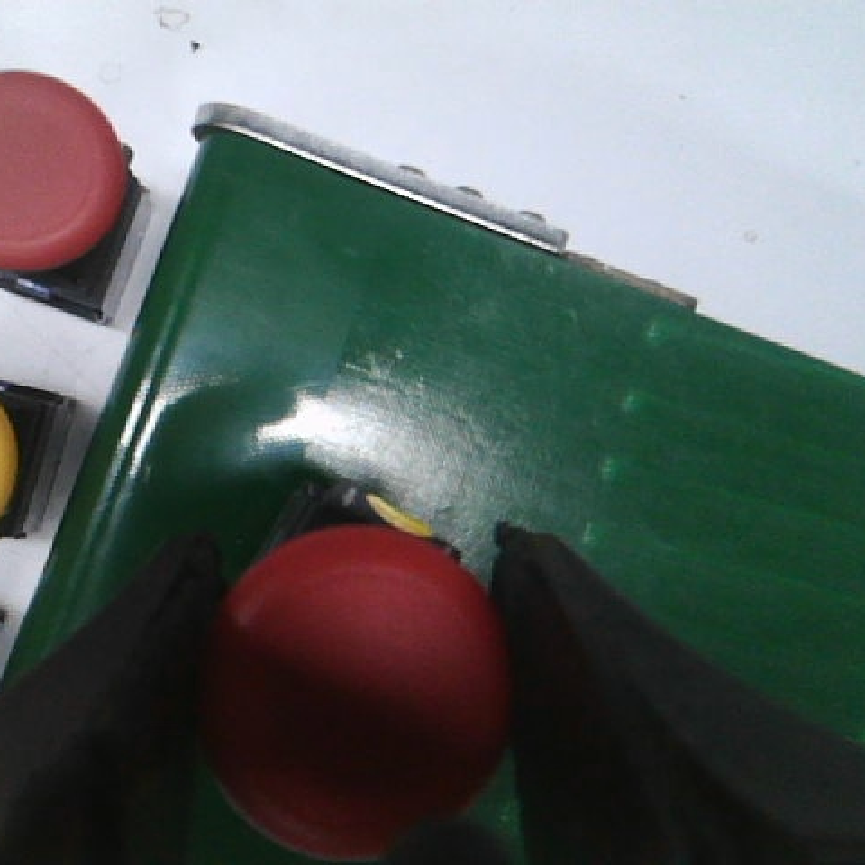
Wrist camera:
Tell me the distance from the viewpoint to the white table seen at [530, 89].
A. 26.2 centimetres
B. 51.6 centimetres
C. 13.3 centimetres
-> A
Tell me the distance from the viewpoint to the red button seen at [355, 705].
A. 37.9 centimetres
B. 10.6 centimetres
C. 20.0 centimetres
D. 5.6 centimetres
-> B
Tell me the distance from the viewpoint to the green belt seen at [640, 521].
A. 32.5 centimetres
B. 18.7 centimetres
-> B
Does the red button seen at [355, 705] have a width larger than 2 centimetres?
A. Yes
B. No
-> A
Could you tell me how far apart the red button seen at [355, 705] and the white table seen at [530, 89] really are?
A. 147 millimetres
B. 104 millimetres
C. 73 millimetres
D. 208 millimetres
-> D
